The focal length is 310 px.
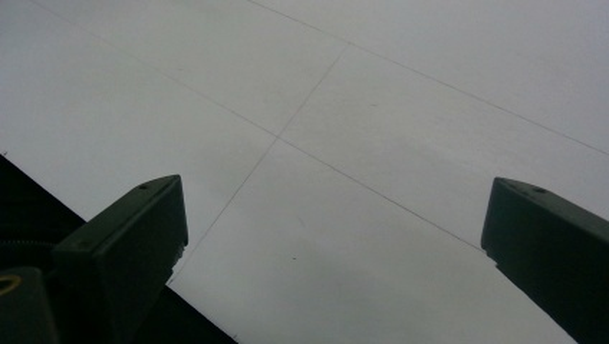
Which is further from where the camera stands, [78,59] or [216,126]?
[78,59]

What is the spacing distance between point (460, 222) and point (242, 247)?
0.126 metres

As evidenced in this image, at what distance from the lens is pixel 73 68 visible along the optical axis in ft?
0.783

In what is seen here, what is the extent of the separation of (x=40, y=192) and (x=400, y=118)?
23.9 cm

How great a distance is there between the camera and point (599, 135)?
0.192 metres

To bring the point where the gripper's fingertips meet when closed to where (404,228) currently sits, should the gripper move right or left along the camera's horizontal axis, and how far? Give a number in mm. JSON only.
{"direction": "right", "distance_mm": 49}

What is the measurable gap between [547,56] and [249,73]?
21.0 cm

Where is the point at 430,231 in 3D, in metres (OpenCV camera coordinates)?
(0.072, 0.034, 0.177)

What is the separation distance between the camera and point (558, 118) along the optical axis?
19.8 centimetres

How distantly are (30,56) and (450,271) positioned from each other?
339mm

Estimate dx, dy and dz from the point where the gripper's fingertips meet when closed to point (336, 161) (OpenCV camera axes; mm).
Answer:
(12, -13, 84)

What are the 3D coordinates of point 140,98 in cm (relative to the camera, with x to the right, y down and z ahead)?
(-11.8, -5.3, 22.4)

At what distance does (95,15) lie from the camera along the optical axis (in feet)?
0.851

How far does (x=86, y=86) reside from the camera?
23.1cm

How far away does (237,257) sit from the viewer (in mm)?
179

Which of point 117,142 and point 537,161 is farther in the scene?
point 117,142

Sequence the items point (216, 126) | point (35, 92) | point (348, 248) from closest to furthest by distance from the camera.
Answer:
1. point (348, 248)
2. point (216, 126)
3. point (35, 92)

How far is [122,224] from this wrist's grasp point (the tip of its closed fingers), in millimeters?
67

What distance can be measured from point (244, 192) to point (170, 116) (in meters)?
0.080

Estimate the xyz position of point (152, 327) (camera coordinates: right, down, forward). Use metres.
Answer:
(-0.082, 0.084, 0.167)

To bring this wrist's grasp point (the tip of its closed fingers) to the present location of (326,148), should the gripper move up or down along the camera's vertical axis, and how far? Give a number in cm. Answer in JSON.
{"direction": "up", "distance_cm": 2.1}

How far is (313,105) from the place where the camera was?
0.213 metres

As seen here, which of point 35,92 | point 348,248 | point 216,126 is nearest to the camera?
point 348,248

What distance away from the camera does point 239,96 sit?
0.720ft

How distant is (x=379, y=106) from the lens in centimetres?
20.9

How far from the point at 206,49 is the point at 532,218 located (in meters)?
0.233
